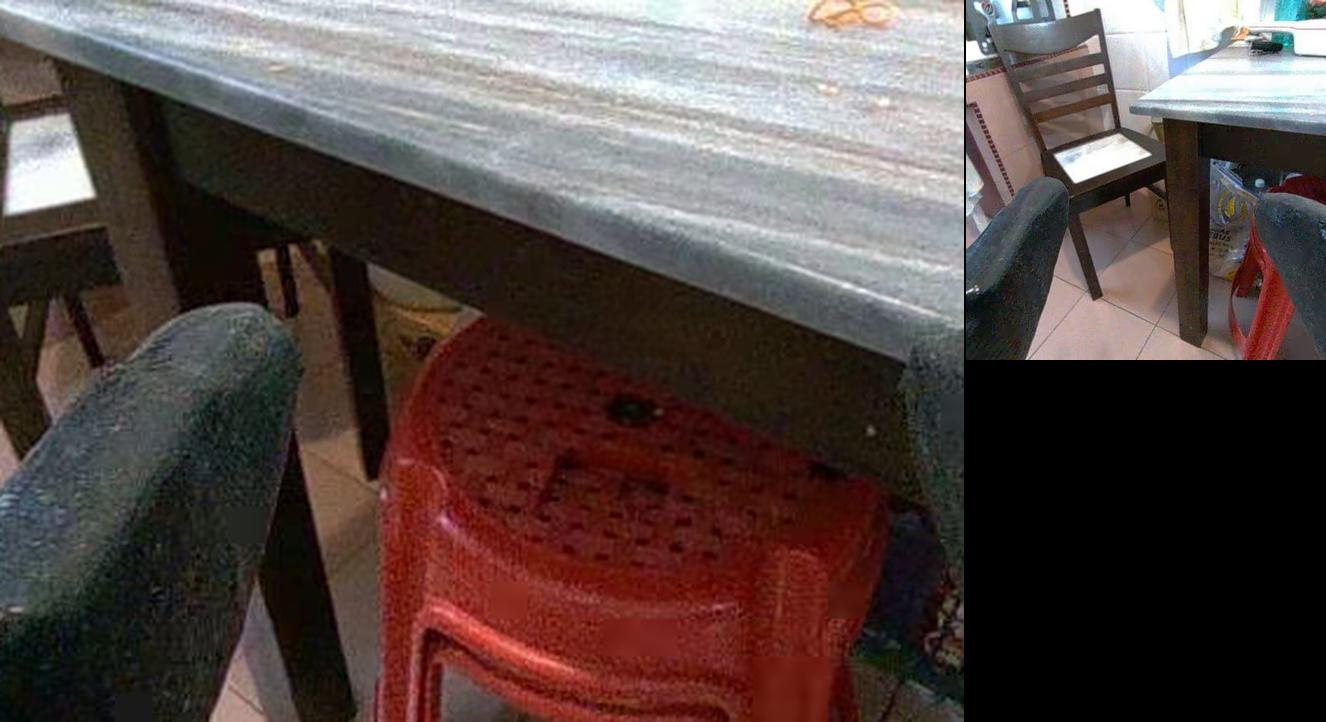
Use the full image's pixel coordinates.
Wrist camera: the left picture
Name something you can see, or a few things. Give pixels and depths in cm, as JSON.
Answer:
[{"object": "red stool", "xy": [622, 532], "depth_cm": 50.7}]

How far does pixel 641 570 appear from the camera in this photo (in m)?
0.49

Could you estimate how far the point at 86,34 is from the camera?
1.335ft

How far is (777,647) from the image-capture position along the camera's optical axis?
495 mm

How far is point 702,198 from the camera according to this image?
264 millimetres

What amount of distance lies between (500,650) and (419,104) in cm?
30.8

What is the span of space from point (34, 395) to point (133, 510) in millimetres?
987

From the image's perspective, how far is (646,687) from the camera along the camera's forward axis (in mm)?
498

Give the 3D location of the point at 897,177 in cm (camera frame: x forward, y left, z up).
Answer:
(27.0, -12.2, 5.4)

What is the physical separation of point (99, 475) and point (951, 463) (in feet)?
0.26

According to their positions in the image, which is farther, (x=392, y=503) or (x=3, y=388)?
(x=3, y=388)

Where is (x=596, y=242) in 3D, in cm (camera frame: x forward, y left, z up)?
(27.2, -3.3, 3.4)

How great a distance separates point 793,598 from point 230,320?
456mm

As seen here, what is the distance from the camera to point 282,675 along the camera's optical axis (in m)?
0.83

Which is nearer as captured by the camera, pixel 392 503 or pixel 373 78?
pixel 373 78

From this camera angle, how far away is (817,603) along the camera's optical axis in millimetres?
490

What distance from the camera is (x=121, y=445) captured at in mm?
70

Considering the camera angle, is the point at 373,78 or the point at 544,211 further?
the point at 373,78
